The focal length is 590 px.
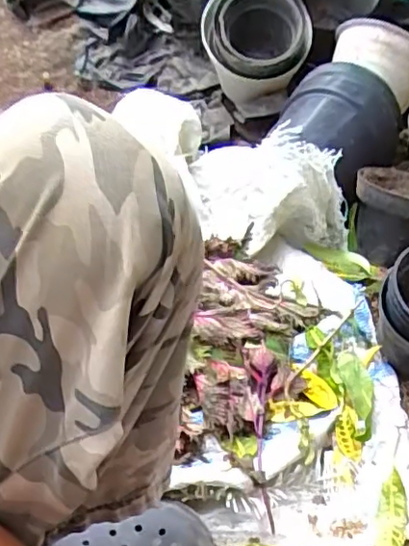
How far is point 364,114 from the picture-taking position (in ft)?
3.015

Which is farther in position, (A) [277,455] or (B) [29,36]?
(B) [29,36]

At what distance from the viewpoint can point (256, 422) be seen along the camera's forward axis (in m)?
0.626

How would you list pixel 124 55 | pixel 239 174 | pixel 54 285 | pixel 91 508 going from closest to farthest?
pixel 54 285
pixel 91 508
pixel 239 174
pixel 124 55

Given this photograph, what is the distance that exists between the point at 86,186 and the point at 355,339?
511 mm

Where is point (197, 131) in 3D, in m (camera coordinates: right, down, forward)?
(-0.006, -0.179, 0.820)

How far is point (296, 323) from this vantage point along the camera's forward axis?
71.9 centimetres

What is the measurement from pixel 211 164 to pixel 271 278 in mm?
179

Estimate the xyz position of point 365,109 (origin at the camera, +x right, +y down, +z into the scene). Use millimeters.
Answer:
(241, -236, 912)

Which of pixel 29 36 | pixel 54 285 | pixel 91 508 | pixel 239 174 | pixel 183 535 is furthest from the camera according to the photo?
pixel 29 36

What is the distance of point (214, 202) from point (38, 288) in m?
0.573

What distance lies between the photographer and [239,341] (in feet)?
2.251

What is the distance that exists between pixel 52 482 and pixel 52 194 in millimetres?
152

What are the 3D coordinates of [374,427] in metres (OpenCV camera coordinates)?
(0.197, 0.177, 0.645)

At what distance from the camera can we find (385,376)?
2.246ft

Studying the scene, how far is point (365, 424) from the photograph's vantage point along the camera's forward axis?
25.52 inches

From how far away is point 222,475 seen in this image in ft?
1.900

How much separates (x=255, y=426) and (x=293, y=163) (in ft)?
1.099

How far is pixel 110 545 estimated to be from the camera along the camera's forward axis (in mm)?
532

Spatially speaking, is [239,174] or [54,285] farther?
[239,174]

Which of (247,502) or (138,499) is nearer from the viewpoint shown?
(138,499)

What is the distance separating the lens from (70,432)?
0.285 metres

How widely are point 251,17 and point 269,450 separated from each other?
73.5 centimetres
